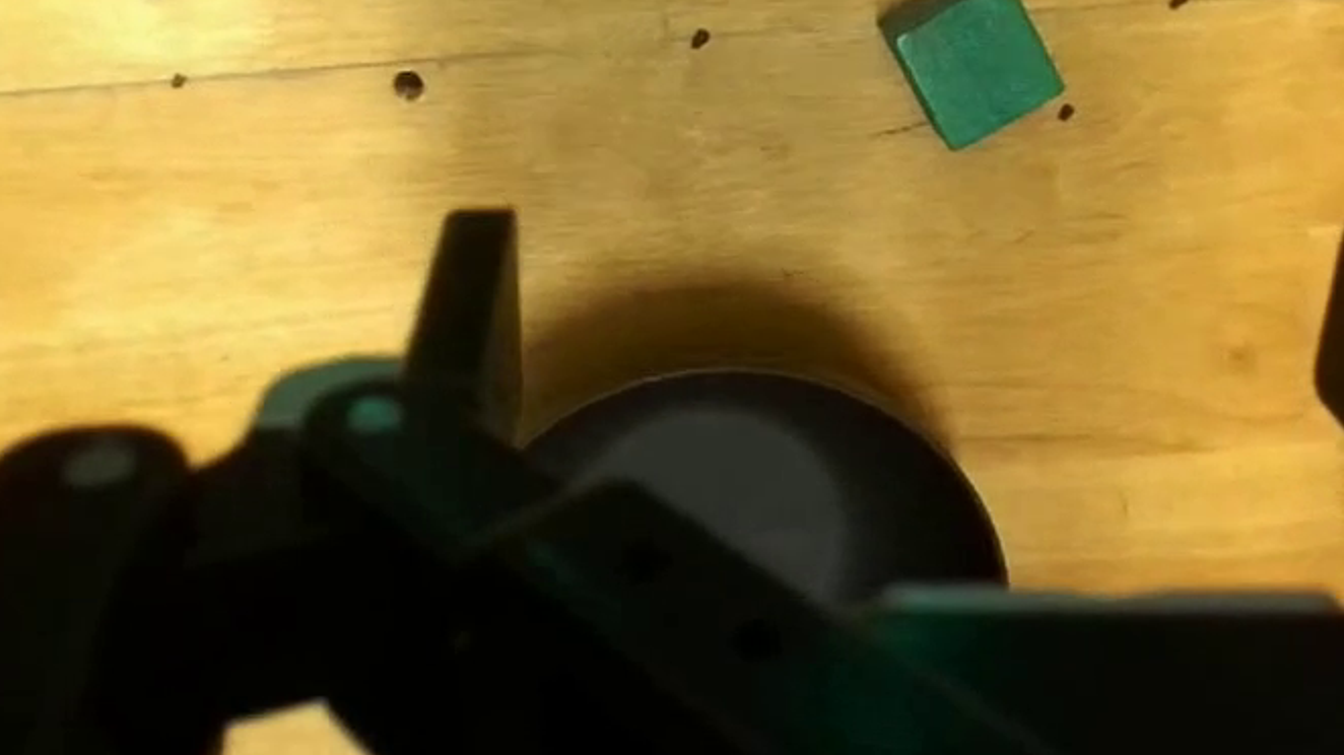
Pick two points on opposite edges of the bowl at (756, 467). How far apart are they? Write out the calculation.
Real size ~ 14.0 cm
Edge pixels: (613, 392), (1005, 575)
Apparent size = sqrt((1005 - 613)**2 + (575 - 392)**2) = 433 px
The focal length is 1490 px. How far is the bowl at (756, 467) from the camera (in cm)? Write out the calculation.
Depth = focal length * real size / apparent size = 1490 * 14.0 / 433 = 48.2 cm
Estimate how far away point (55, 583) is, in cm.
9.3
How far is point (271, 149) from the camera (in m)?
0.467
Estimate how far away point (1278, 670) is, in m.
0.090
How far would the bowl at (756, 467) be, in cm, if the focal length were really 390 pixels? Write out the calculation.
Depth = focal length * real size / apparent size = 390 * 14.0 / 433 = 12.6 cm
